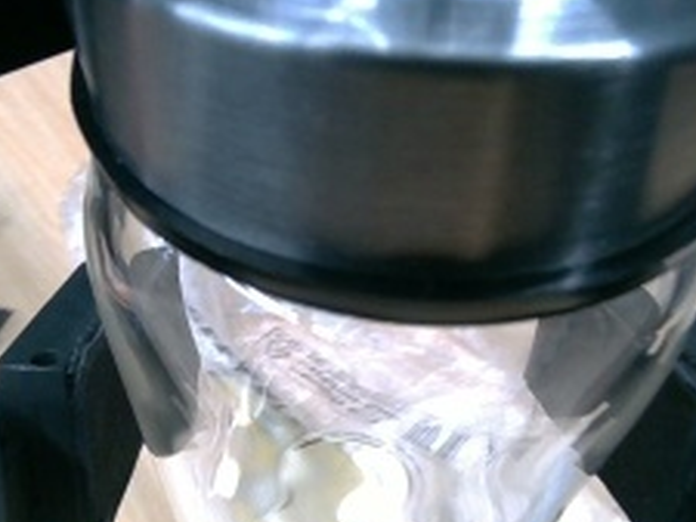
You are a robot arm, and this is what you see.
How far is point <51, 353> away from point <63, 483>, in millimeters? Looks like 15 millimeters.
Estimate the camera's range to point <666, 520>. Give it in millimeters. Point <666, 520> sits about 80 millimeters away.
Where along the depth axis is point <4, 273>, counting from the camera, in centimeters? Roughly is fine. Somewhere near 37 centimeters.
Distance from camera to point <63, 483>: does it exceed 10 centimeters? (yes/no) no
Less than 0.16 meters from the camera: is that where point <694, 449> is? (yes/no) yes
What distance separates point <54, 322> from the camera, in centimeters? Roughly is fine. 8 centimeters from the camera.
